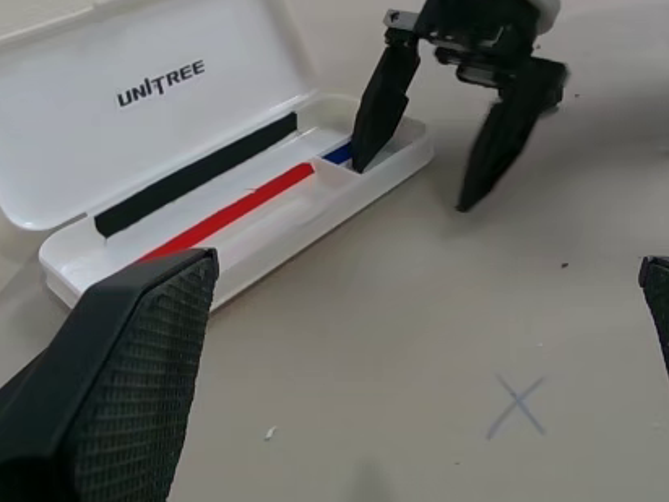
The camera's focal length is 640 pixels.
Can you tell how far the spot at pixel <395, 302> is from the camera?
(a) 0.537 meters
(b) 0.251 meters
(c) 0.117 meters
(b) 0.251 meters
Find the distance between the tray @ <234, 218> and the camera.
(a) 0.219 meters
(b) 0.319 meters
(b) 0.319 meters
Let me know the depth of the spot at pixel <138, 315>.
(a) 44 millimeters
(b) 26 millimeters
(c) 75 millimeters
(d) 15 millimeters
(c) 75 millimeters
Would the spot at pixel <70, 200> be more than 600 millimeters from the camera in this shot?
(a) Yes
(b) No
(b) No
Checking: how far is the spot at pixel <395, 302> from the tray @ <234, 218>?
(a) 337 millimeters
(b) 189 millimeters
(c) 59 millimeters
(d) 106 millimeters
(d) 106 millimeters
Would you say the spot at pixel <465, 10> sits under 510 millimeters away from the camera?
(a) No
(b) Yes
(b) Yes
